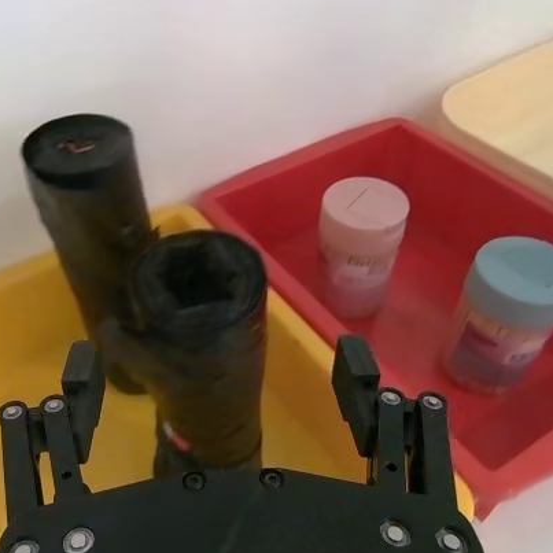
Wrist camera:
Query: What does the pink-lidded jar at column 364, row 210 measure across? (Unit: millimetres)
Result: 45 millimetres
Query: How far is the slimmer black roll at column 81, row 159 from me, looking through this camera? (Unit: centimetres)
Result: 22.0 centimetres
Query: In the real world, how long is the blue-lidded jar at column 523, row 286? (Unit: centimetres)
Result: 9.2 centimetres
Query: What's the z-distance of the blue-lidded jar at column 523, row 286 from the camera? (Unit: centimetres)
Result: 26.7 centimetres
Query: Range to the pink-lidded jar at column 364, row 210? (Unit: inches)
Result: 12.5 inches
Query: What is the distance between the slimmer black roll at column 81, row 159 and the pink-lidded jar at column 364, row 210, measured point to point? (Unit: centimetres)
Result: 17.4 centimetres
